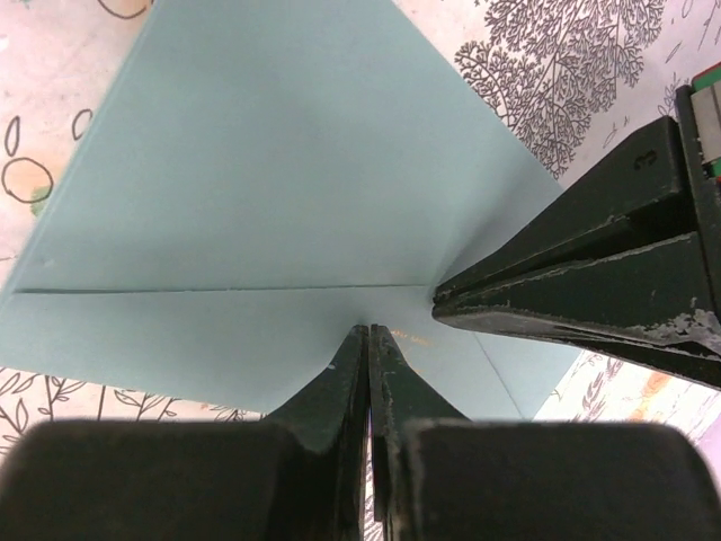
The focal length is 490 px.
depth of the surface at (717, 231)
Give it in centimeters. 9.1 cm
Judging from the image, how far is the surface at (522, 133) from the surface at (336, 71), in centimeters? 6.7 cm
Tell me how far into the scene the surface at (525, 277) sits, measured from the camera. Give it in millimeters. 127 mm
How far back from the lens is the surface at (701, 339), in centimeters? 9.0 cm
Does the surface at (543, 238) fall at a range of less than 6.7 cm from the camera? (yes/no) no
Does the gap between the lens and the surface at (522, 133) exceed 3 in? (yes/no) yes
